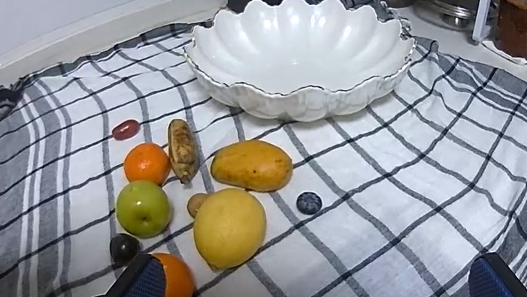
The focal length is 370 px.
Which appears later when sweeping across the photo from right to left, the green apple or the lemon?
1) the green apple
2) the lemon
1

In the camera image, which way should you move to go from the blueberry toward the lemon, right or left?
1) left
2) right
1

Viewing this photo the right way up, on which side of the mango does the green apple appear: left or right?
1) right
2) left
2

